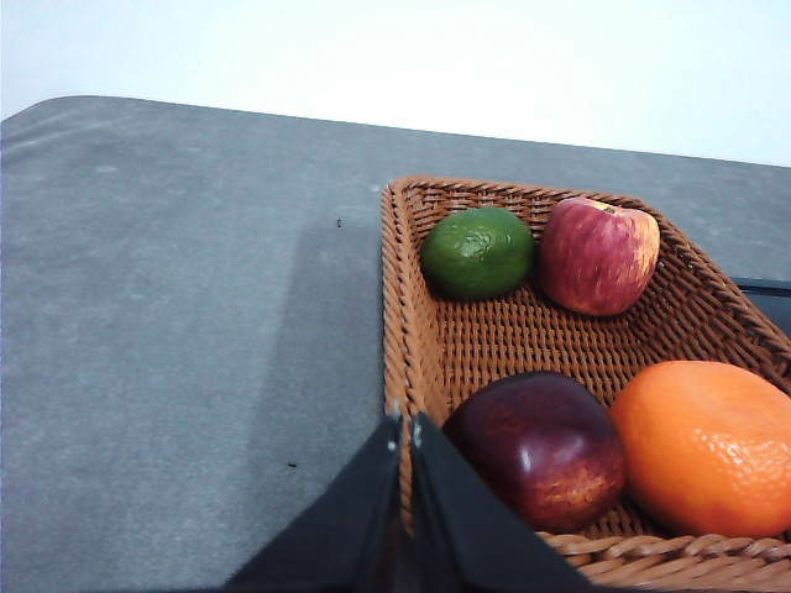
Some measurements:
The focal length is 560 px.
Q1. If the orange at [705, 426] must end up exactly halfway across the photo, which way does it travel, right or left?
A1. left

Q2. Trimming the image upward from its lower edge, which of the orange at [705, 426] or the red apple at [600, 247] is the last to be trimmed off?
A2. the red apple

